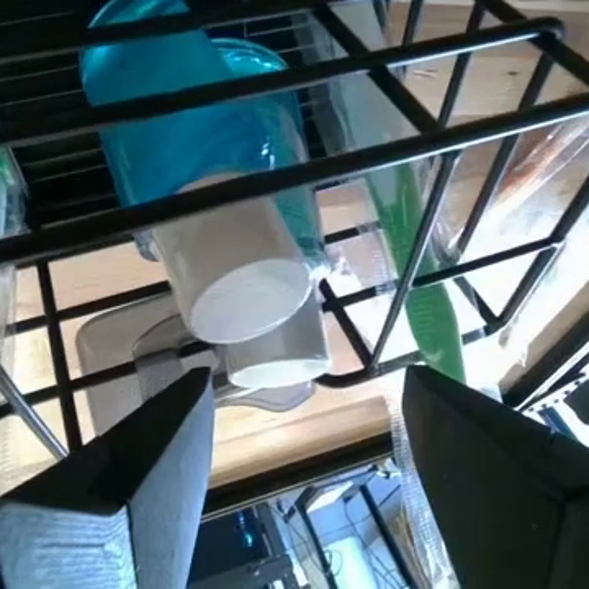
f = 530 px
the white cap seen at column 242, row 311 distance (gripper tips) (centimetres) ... 3.0
